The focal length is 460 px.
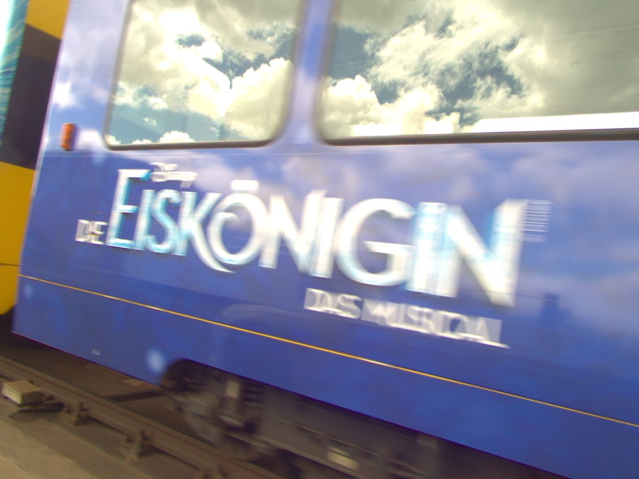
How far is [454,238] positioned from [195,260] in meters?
1.40

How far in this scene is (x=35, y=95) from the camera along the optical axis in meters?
3.72

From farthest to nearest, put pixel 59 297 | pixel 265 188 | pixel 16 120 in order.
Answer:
1. pixel 16 120
2. pixel 59 297
3. pixel 265 188

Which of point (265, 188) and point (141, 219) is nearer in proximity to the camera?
point (265, 188)

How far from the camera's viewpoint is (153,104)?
3.92 metres

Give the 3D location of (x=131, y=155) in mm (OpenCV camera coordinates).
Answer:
(-1175, -500, 2974)

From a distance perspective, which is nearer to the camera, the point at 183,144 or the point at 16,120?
the point at 183,144

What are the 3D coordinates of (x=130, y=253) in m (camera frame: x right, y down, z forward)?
(-1.13, 0.08, 2.82)

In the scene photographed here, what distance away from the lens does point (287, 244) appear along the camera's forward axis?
2.22 meters

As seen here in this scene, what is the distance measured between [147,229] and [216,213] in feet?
1.78

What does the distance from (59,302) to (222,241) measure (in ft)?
4.97

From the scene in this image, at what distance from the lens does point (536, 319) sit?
155 centimetres

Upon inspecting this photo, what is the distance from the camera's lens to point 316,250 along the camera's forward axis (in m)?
2.17

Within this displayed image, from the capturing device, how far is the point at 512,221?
5.58 ft

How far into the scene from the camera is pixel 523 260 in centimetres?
167

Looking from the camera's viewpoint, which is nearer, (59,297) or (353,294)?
(353,294)

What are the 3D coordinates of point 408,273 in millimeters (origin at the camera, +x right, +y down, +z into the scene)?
(370, 134, 1917)

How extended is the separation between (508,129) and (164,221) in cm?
187

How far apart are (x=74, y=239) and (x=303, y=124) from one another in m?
1.74

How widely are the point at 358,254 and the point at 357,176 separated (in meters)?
0.35

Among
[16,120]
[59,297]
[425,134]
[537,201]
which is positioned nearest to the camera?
[537,201]

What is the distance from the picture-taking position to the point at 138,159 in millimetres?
2932

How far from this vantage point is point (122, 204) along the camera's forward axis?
2936 mm
